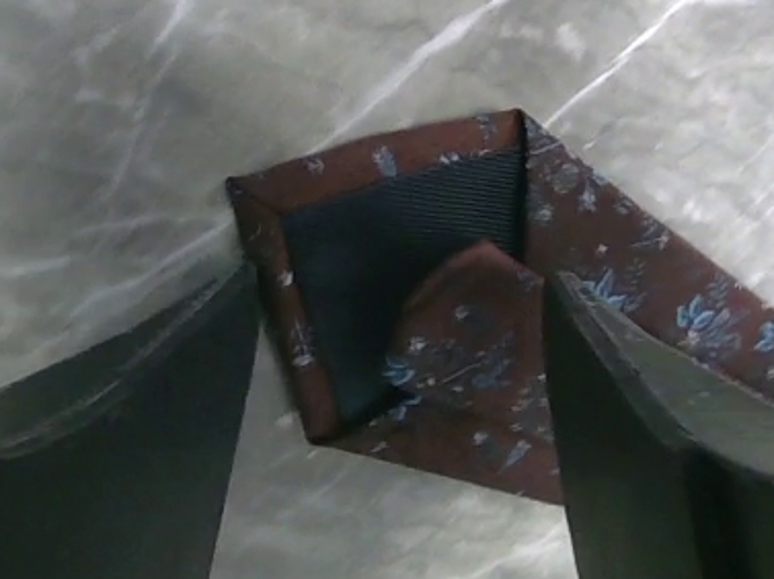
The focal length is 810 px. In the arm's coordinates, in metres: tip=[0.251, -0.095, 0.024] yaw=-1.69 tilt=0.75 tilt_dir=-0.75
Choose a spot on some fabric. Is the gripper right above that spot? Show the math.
Fabric: at (411, 235)
Where the gripper would land: (382, 274)
Gap right in the picture ≈ 0.006 m
Gap up in the picture ≈ 0.007 m
Picture right, in the arm's axes = (cos(yaw), sin(yaw)) = (cos(-1.69), sin(-1.69)) = (-0.119, -0.993)
Picture up, in the arm's axes = (-sin(yaw), cos(yaw)) = (0.993, -0.119)
Move = gap right · picture right + gap up · picture up = 0.006 · (-0.119, -0.993) + 0.007 · (0.993, -0.119) = (0.006, -0.007) m
Target = tip + move = (0.251, -0.095) + (0.006, -0.007) = (0.257, -0.102) m
Distance to move = √(0.006² + (-0.007)²) = 0.009 m
Lined up (within 0.02 m)? 0.009 < 0.02, so yes
